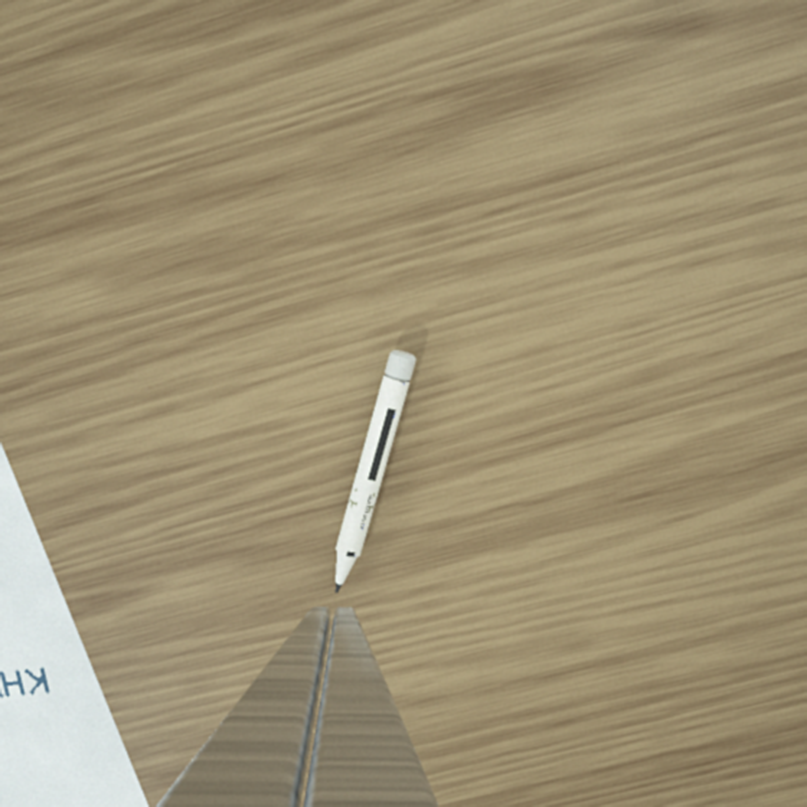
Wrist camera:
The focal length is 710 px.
**Move the end effector until it points at the spot at pixel (59,732) — how far in each direction, sideways and vertical? Report lengths in centimeters.**
left 11.3 centimeters, down 10.6 centimeters

**Move the end effector until it points at the pen — how far in each direction, sideways and vertical? Report lengths in centimeters.**
right 0.5 centimeters, up 0.2 centimeters

**gripper has to go right for the spot at pixel (706,532)?**
yes

**Test item: indicate whether the spot at pixel (3,590) is located left or right of the gripper.**
left

**How far in the gripper's pointing direction does the pen lie beyond the fingertips? Report lengths in centimeters.**
around 9.9 centimeters

